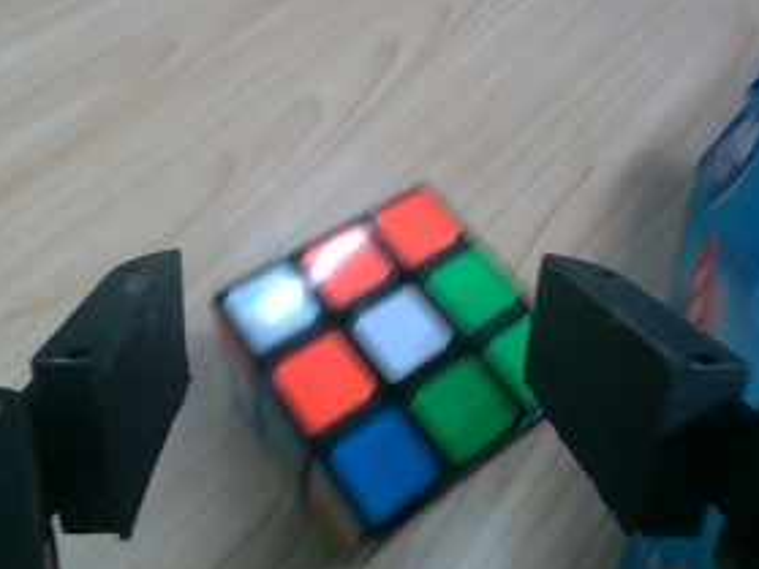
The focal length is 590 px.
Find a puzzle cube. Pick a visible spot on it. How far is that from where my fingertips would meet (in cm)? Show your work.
Where the fingertips would meet: at (354, 315), depth ~ 11.4 cm
Puzzle cube: at (374, 325), depth ~ 13.0 cm
Ahead = object depth - fingertip depth = 13.0 - 11.4 = 1.6 cm
Right of the fingertips ~ 0.6 cm
Down from the fingertips ~ 0.3 cm
Total distance = sqrt(ahead**2 + right**2 + down**2) = sqrt(1.6**2 + 0.6**2 + 0.3**2) = 1.7 cm
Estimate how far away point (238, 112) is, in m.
0.224
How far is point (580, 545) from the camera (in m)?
0.149
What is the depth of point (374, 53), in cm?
24.3
